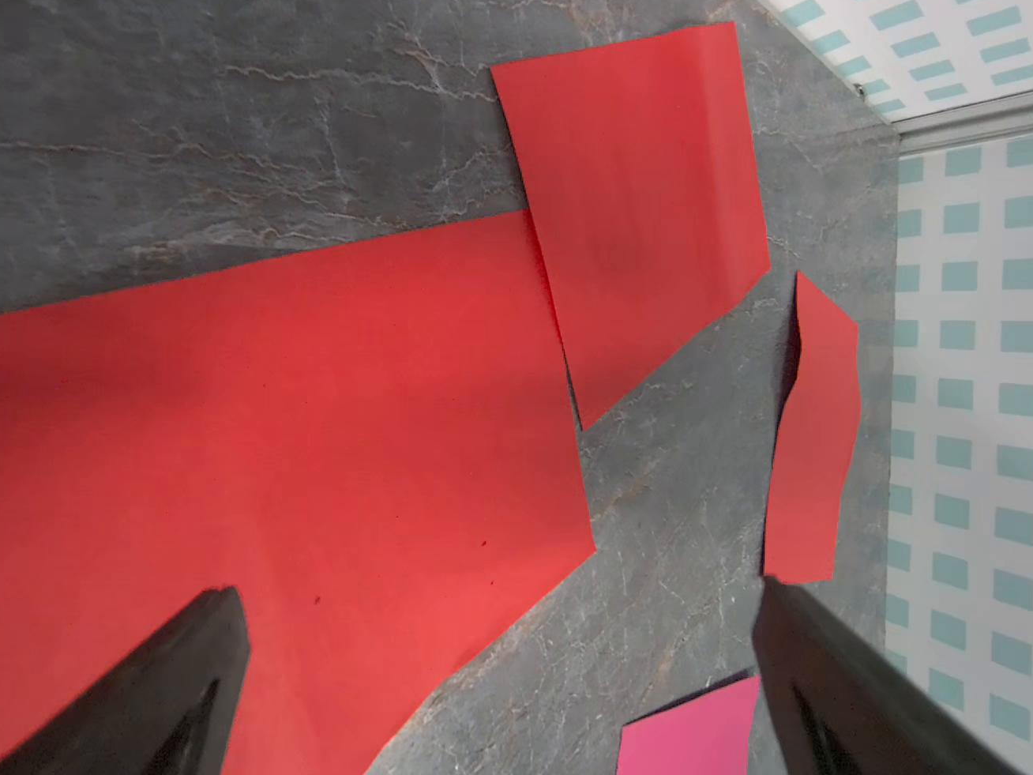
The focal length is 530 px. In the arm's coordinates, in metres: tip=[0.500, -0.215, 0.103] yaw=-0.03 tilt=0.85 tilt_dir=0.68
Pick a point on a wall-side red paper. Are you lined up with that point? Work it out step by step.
Wall-side red paper: pixel (297, 429)
Where the gripper would land if lowered straight down: (308, 515)
Offset right in the picture ~ -0.004 m
Offset up in the picture ~ 0.025 m
Picture right, in the arm's axes = (cos(yaw), sin(yaw)) = (cos(-0.03), sin(-0.03)) = (1.000, -0.030)
Picture up, in the arm's axes = (-sin(yaw), cos(yaw)) = (0.030, 1.000)
Move = offset right * picture right + offset up * picture up = -0.004 * (1.000, -0.030) + 0.025 * (0.030, 1.000) = (-0.003, 0.025) m
Goal = tip + move = (0.500, -0.215) + (-0.003, 0.025) = (0.497, -0.190) m
Length of the move = sqrt((-0.003)**2 + 0.025**2) = 0.025 m
Lined up (within 0.02 m)? 0.025 >= 0.02, so no
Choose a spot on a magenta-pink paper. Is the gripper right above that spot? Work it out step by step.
Magenta-pink paper: pixel (681, 765)
Where the gripper would land if lowered straight down: (308, 515)
Offset right in the picture ~ 0.215 m
Offset up in the picture ~ -0.171 m
Picture right, in the arm's axes = (cos(yaw), sin(yaw)) = (cos(-0.03), sin(-0.03)) = (1.000, -0.030)
Picture up, in the arm's axes = (-sin(yaw), cos(yaw)) = (0.030, 1.000)
Move = offset right * picture right + offset up * picture up = 0.215 * (1.000, -0.030) + (-0.171) * (0.030, 1.000) = (0.210, -0.177) m
Goal = tip + move = (0.500, -0.215) + (0.210, -0.177) = (0.710, -0.392) m
Length of the move = sqrt(0.210**2 + (-0.177)**2) = 0.275 m
Lined up (within 0.02 m)? 0.275 >= 0.02, so no
